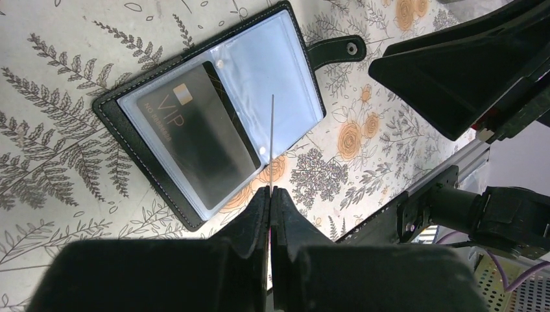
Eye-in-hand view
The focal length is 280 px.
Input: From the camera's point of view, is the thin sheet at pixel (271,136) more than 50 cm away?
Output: no
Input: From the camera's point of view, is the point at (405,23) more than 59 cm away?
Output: no
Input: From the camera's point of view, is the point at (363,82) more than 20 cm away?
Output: yes
